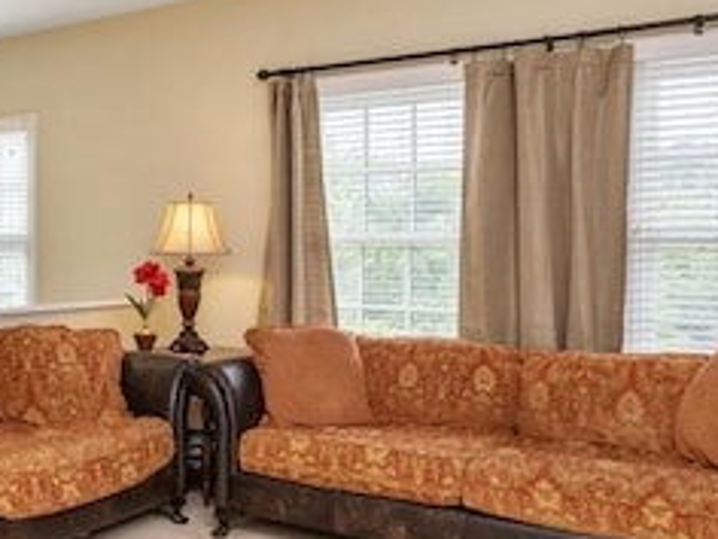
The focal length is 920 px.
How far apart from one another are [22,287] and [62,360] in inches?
85.5

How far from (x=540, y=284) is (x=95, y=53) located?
2.97 meters

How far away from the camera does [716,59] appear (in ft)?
12.6

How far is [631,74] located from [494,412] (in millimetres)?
1460

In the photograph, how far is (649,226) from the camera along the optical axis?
13.0 ft

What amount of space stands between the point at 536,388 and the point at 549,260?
1.81 ft

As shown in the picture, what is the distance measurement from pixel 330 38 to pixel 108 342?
6.21 ft

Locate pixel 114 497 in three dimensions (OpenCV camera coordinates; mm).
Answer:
(-961, 888, 3474)

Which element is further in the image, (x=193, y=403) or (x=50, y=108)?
(x=50, y=108)

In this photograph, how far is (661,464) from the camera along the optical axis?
338cm

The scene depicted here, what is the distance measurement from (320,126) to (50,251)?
6.74 feet

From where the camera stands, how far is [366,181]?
14.9 feet

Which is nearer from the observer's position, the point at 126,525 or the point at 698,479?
the point at 698,479

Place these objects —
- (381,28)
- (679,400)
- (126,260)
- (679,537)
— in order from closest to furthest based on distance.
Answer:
(679,537), (679,400), (381,28), (126,260)

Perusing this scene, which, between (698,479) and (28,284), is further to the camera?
(28,284)

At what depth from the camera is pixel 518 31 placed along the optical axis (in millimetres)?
4153

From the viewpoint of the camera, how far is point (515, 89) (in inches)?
161

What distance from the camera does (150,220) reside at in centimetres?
514

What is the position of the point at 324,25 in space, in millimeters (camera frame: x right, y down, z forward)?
(-197, -1226, 4611)

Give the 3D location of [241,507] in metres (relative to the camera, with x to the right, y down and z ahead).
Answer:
(-0.49, 0.96, 3.70)

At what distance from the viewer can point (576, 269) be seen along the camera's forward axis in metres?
3.94

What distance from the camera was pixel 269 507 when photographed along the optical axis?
143 inches

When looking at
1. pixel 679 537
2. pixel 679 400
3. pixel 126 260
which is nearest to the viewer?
pixel 679 537
